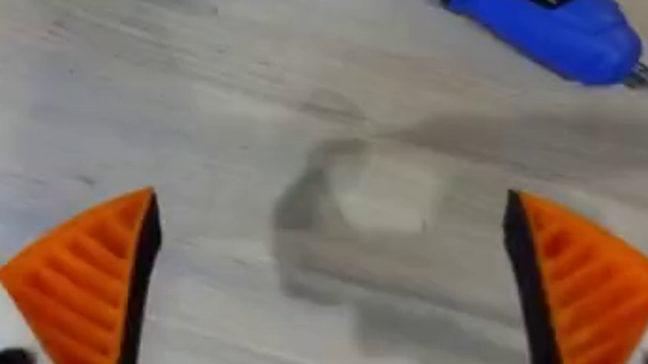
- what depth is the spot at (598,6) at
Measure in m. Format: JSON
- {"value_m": 0.359}
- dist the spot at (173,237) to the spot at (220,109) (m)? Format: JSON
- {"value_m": 0.082}
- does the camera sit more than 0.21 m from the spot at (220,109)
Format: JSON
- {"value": true}
